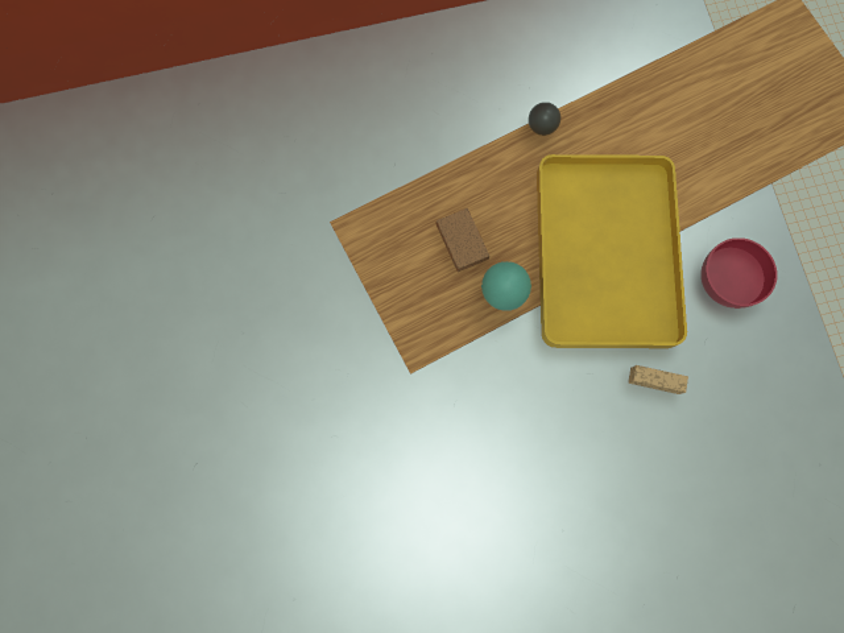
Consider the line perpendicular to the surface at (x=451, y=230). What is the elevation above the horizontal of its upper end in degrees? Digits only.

89

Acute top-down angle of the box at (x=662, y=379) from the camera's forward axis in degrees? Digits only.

78

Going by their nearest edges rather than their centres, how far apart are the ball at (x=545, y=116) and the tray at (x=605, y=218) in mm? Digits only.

29

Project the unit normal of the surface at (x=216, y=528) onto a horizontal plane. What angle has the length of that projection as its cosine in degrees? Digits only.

90

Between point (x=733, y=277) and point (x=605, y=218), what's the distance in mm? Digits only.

167

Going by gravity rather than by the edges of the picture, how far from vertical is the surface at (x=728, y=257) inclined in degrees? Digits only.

90

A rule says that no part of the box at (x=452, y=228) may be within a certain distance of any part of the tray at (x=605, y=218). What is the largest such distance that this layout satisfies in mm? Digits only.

61

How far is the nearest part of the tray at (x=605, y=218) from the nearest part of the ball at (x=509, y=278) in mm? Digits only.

16

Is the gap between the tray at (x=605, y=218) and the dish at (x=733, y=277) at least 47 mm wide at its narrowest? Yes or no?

No

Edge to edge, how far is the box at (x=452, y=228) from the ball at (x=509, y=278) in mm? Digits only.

17

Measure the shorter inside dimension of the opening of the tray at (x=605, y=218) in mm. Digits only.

157

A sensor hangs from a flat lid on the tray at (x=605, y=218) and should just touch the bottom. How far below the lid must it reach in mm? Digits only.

19

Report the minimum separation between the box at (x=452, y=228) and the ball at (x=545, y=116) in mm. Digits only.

129

